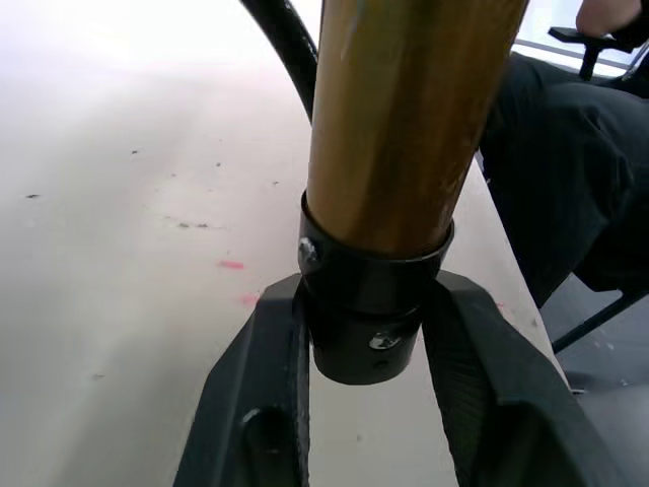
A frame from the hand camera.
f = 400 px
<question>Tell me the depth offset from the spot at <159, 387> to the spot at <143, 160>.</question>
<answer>3.0 inches.</answer>
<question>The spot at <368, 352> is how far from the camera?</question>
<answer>3.3 inches.</answer>
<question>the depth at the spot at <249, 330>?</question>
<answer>2.7 inches.</answer>
